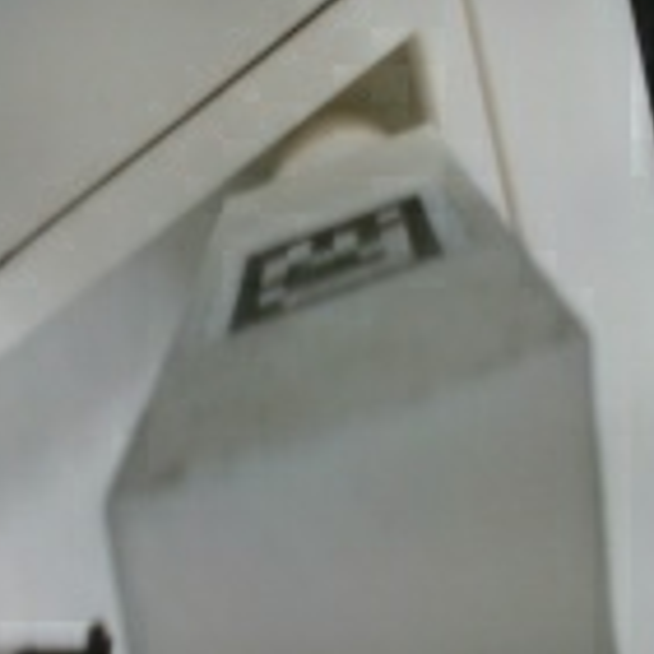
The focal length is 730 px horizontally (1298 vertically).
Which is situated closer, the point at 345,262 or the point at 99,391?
the point at 345,262

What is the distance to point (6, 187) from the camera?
0.346 ft

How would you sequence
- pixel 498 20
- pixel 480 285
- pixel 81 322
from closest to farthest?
pixel 480 285
pixel 498 20
pixel 81 322

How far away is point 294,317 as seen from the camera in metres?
0.066

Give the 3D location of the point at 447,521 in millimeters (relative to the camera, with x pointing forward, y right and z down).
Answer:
(49, 8, 7)

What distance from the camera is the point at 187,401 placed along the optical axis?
58 mm

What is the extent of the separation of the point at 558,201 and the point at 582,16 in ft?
0.049

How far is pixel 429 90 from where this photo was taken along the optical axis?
10.5cm

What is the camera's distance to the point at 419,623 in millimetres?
50

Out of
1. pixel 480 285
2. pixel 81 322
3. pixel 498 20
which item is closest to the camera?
pixel 480 285

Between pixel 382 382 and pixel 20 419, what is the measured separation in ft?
0.346

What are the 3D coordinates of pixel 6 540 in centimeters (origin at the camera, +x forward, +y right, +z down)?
(14.1, -6.1, 2.3)

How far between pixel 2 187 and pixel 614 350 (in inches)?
3.56

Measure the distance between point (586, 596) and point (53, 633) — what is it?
0.391ft

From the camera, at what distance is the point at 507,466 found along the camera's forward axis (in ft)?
0.159

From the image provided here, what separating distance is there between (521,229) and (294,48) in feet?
0.119

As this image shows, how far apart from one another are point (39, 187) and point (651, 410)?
92 millimetres

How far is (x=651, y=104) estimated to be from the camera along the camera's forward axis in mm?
133

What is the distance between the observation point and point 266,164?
12.0 centimetres

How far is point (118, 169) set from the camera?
106mm

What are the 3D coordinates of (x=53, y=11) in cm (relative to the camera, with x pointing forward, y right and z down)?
(10.2, -3.8, -2.4)

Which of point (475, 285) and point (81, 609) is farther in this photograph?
point (81, 609)

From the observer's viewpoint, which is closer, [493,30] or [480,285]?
[480,285]
